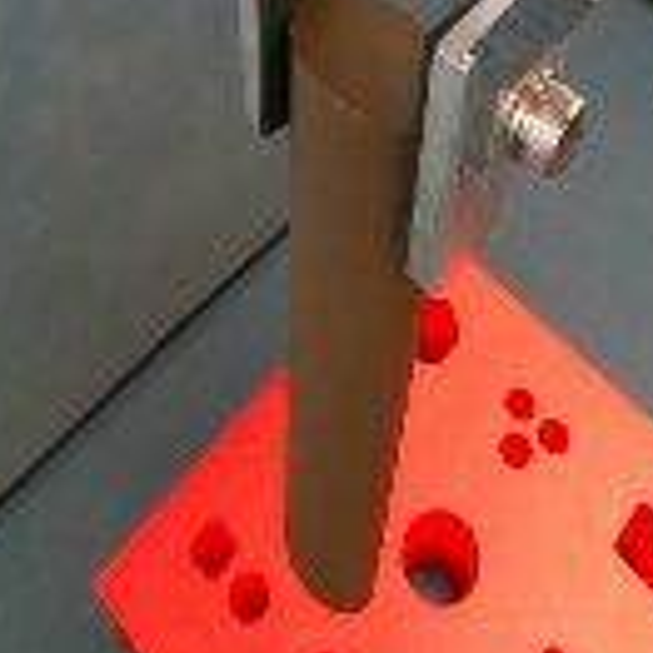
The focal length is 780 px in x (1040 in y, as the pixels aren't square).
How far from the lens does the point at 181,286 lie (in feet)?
1.54

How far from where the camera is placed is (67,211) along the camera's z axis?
43.0 cm

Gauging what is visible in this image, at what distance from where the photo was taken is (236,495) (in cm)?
37.1

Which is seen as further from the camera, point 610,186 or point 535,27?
point 610,186

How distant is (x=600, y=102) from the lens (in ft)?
1.80

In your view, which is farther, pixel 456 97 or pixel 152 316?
pixel 152 316

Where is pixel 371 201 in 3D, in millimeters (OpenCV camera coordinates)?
(8, -18, 148)

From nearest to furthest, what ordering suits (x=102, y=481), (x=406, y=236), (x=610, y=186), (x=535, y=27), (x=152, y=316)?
(x=535, y=27) → (x=406, y=236) → (x=102, y=481) → (x=152, y=316) → (x=610, y=186)

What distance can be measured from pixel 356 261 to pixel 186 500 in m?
0.24

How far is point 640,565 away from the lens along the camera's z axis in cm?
37.3

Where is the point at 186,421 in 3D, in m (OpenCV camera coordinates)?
(-0.080, 0.041, 0.446)

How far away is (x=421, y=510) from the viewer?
36.5 centimetres

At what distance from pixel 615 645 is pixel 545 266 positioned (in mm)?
200

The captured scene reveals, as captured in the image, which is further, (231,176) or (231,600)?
(231,176)

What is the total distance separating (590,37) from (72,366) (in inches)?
16.09

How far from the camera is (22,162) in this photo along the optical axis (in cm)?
41.6

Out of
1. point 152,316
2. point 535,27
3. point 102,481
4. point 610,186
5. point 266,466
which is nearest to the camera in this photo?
point 535,27

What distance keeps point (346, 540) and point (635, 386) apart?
27.7cm

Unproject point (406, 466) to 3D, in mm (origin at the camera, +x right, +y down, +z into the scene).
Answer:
(38, 50, 375)

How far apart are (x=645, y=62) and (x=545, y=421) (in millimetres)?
282

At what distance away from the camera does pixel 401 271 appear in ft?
0.53

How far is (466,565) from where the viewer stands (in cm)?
38.0

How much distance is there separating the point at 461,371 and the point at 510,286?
0.10m
